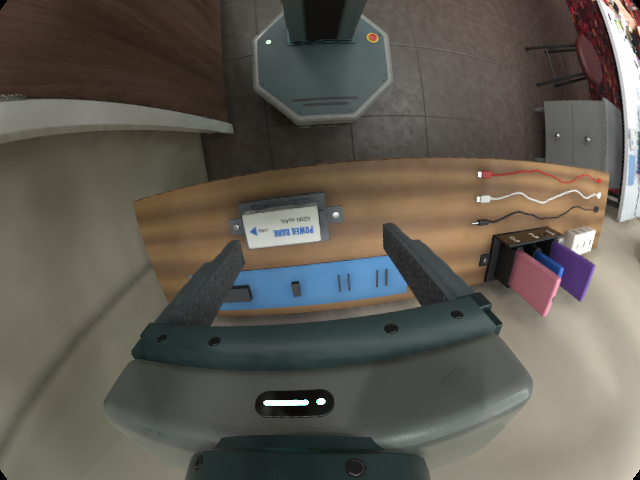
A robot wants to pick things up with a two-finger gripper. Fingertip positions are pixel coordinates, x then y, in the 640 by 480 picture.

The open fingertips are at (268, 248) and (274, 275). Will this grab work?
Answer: No

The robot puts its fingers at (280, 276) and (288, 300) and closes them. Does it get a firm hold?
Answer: No

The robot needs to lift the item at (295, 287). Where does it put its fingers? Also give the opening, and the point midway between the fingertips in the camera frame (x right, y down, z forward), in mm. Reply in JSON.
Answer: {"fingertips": [[284, 290], [307, 285]], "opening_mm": 38, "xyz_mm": [-38, 75, 365]}

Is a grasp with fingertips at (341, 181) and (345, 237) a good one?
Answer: No

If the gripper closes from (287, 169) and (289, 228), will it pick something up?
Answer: No

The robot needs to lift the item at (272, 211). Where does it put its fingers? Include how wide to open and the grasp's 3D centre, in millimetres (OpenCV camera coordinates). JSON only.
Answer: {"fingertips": [[292, 185], [293, 245]], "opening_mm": 84, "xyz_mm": [-36, -31, 317]}

